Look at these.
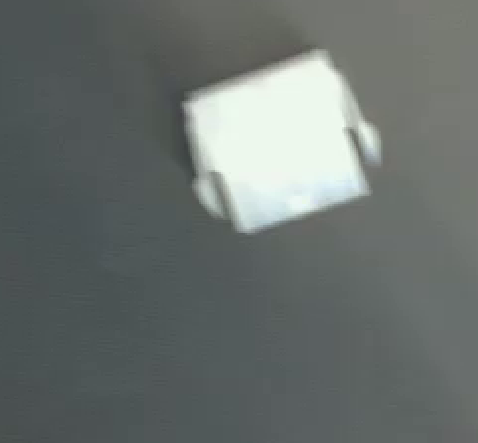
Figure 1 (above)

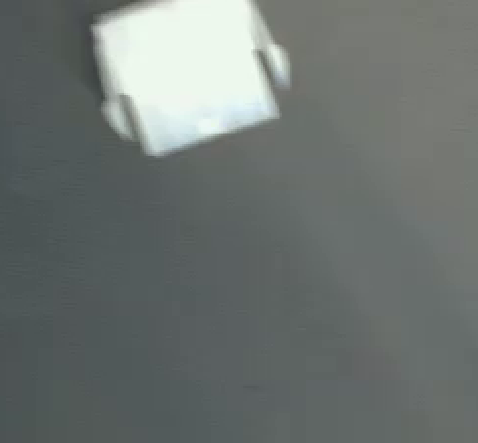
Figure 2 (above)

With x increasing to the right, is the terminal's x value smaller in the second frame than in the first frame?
yes
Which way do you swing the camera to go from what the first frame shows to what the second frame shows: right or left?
right
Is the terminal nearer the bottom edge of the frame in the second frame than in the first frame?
no
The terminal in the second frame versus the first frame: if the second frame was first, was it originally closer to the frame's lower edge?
no
